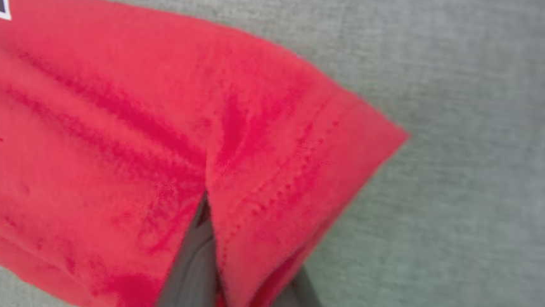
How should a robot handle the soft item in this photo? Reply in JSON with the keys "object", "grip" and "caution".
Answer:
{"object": "red fabric item", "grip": "pinch a fold of the fabric gently but firmly", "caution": "move slowly so the fabric does not snag or slip"}
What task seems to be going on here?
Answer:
Gripping or moving a piece of fabric
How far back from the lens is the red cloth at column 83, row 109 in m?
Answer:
0.113 m
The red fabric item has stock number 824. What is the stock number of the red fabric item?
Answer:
824
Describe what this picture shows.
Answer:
A dark gripper at the bottom edge appears to be pinching a red piece of fabric with a stitched hem, over a plain grey-green surface.
